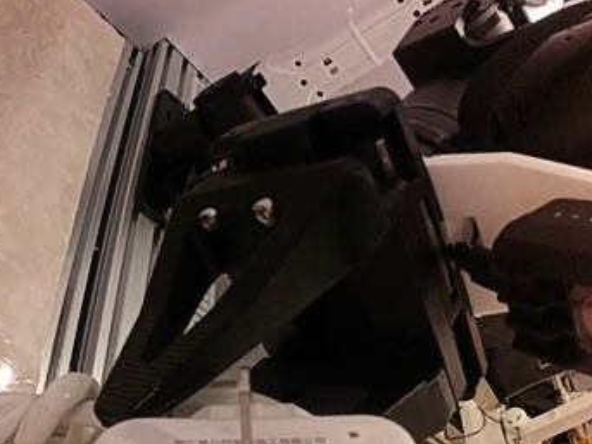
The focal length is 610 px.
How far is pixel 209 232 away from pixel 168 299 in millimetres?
22

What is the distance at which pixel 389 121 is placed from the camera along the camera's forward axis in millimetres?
157

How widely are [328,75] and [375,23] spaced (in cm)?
6.4

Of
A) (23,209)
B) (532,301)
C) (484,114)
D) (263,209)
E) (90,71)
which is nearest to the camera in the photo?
(532,301)

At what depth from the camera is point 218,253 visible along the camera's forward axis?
0.16m

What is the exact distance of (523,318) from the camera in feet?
0.44

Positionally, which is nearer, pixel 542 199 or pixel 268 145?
pixel 542 199

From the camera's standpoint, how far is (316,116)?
0.16m

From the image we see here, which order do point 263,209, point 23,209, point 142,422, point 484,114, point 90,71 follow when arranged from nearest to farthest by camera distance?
point 142,422
point 263,209
point 484,114
point 23,209
point 90,71

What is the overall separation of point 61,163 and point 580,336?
466 mm

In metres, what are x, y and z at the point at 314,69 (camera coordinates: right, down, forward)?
(0.019, -0.139, 0.548)

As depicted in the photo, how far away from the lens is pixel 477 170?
0.16 m

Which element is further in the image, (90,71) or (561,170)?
(90,71)

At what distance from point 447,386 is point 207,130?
18.33 inches

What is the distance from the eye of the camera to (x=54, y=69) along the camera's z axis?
0.54m

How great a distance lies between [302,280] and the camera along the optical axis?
0.14 meters

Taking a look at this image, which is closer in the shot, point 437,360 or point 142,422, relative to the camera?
point 142,422

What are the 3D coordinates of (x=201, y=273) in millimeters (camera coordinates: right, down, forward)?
(-25, 14, 162)

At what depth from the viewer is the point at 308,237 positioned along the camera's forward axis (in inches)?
5.51

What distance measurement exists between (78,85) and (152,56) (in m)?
0.19

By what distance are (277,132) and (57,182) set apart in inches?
14.72

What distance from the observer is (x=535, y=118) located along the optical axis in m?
0.21

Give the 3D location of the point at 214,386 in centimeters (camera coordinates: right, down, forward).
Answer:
(-1.9, 3.8, 13.8)
